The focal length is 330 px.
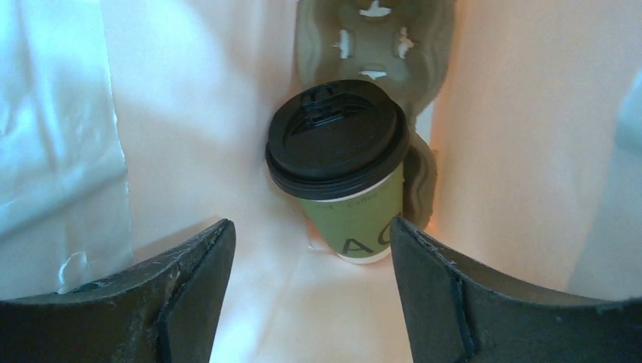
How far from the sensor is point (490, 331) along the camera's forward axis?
6.5 cm

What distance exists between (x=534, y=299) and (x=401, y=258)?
0.223 feet

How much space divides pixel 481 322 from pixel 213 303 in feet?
0.29

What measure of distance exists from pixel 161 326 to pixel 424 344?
7.8 cm

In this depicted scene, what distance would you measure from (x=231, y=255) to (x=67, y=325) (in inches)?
3.71

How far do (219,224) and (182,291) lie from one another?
0.160 feet

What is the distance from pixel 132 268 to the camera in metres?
0.09

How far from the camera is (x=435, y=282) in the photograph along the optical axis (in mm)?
95

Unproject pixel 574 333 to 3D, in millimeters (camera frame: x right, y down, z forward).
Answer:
(36, 22, 46)

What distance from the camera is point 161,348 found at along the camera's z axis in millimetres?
80

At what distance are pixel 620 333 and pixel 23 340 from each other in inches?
3.18

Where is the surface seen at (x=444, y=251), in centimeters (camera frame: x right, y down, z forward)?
(4.1, 2.3, 10.9)

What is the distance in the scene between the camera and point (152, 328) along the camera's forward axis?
2.98 inches

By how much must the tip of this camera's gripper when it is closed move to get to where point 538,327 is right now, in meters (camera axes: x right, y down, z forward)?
(0.038, 0.002, -0.098)

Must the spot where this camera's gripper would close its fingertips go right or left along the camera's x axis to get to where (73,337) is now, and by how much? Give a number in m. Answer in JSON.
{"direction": "left", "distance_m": 0.035}

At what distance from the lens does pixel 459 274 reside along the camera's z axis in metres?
0.09

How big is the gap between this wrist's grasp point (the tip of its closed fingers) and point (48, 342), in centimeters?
10.7

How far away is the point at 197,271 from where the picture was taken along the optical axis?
102 mm

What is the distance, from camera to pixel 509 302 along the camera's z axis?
6.0 cm

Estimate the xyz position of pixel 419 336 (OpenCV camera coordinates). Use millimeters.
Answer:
(33, 52, 110)

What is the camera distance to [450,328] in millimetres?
85
